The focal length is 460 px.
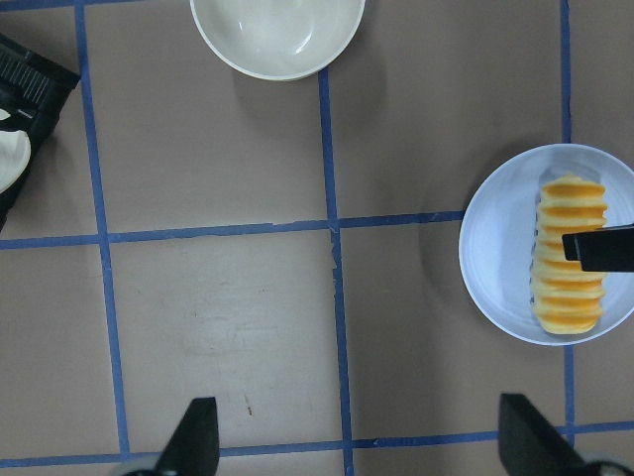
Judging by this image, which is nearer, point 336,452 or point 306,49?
point 306,49

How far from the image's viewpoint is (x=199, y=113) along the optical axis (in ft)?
1.542

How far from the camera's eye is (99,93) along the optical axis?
0.468m

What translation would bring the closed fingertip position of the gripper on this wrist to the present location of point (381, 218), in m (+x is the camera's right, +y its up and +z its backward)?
(0.052, 0.080, -0.319)

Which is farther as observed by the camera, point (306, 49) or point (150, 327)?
point (150, 327)

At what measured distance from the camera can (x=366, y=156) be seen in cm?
47.3

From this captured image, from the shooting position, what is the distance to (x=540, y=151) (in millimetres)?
449

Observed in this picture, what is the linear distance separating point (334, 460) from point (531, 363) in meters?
0.238

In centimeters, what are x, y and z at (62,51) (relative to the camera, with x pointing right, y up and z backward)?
(-26.0, 19.1, -46.4)

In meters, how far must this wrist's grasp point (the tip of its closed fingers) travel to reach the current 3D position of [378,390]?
0.355

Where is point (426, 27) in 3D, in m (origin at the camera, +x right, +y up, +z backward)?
(0.107, 0.214, -0.462)

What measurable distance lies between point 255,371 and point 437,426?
207 mm

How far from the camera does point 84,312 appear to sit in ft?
1.602

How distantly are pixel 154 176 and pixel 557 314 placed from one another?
428 millimetres

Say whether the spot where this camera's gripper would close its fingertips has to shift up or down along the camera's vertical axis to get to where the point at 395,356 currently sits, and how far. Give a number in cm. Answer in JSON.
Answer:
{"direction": "down", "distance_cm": 6.7}

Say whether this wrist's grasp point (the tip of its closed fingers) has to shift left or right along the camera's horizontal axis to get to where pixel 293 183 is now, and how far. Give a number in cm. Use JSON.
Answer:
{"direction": "left", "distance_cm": 3.9}

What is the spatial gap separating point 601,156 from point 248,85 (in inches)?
14.02

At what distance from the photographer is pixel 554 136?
0.472 meters

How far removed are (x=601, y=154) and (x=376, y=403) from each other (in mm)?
339

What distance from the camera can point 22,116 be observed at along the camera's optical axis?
1.442ft

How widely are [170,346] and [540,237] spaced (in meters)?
0.397

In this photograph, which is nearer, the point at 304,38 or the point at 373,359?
the point at 304,38

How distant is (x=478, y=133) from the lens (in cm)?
47.1

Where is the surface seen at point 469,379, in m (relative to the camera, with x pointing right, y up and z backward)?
(0.161, -0.150, -0.494)

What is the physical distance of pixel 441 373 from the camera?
0.494 metres
